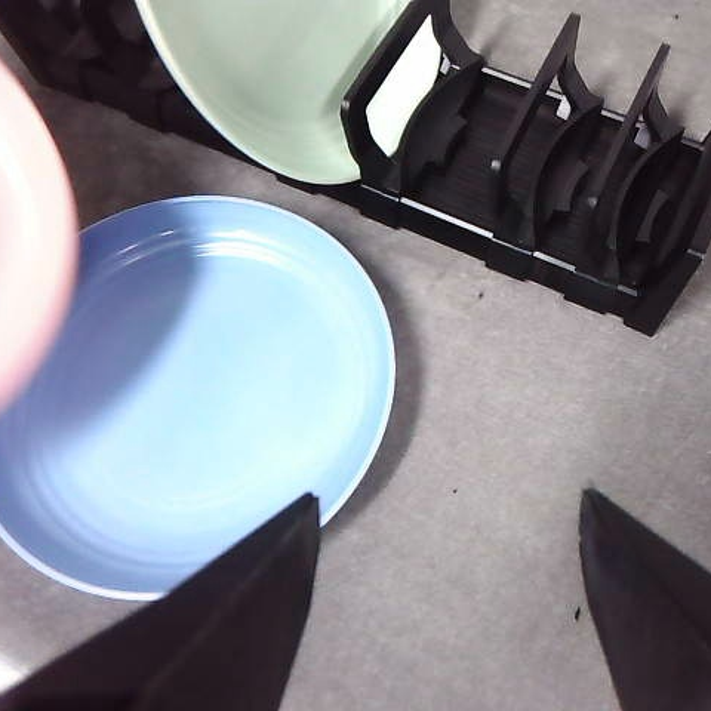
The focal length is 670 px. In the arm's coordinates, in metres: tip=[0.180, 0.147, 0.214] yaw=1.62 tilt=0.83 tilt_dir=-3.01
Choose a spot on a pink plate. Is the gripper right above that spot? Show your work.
Pink plate: at (21, 240)
Spot straight below the gripper: (477, 612)
Error right in the picture ≈ -0.194 m
Error up in the picture ≈ 0.142 m
Picture right, in the arm's axes = (cos(yaw), sin(yaw)) = (cos(1.62), sin(1.62)) = (-0.049, 0.999)
Picture up, in the arm's axes = (-sin(yaw), cos(yaw)) = (-0.999, -0.049)
Move = error right × picture right + error up × picture up = -0.194 × (-0.049, 0.999) + 0.142 × (-0.999, -0.049) = (-0.132, -0.201) m
Target = tip + move = (0.180, 0.147) + (-0.132, -0.201) = (0.048, -0.054) m
Distance to move = √((-0.132)² + (-0.201)²) = 0.240 m
Lined up (within 0.02 m)? 0.240 ≥ 0.02, so no
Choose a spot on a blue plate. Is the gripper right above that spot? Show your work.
Blue plate: at (215, 384)
Spot straight below the gripper: (477, 612)
Error right in the picture ≈ -0.130 m
Error up in the picture ≈ 0.105 m
Picture right, in the arm's axes = (cos(yaw), sin(yaw)) = (cos(1.62), sin(1.62)) = (-0.049, 0.999)
Picture up, in the arm's axes = (-sin(yaw), cos(yaw)) = (-0.999, -0.049)
Move = error right × picture right + error up × picture up = -0.130 × (-0.049, 0.999) + 0.105 × (-0.999, -0.049) = (-0.099, -0.135) m
Target = tip + move = (0.180, 0.147) + (-0.099, -0.135) = (0.081, 0.012) m
Distance to move = √((-0.099)² + (-0.135)²) = 0.167 m
Lined up (within 0.02 m)? 0.167 ≥ 0.02, so no
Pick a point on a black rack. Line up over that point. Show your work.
Black rack: at (471, 178)
Spot straight below the gripper: (477, 612)
Error right in the picture ≈ -0.001 m
Error up in the picture ≈ 0.229 m
Picture right, in the arm's axes = (cos(yaw), sin(yaw)) = (cos(1.62), sin(1.62)) = (-0.049, 0.999)
Picture up, in the arm's axes = (-sin(yaw), cos(yaw)) = (-0.999, -0.049)
Move = error right × picture right + error up × picture up = -0.001 × (-0.049, 0.999) + 0.229 × (-0.999, -0.049) = (-0.229, -0.012) m
Target = tip + move = (0.180, 0.147) + (-0.229, -0.012) = (-0.049, 0.135) m
Distance to move = √((-0.229)² + (-0.012)²) = 0.229 m
Lined up before moving (within 0.02 m)? 0.229 ≥ 0.02, so no
